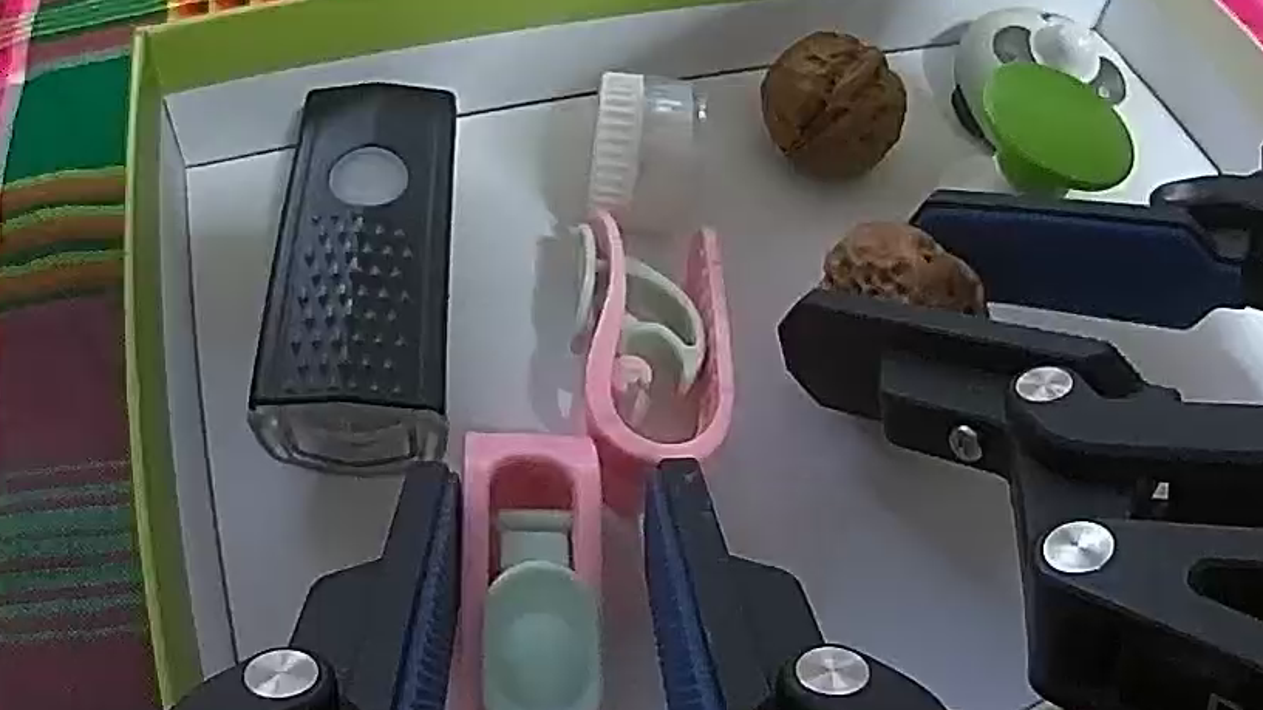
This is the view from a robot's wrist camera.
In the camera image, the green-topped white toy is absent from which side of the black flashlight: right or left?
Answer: left
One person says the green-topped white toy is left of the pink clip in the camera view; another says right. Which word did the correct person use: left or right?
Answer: right
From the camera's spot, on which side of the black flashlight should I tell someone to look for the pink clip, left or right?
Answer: right
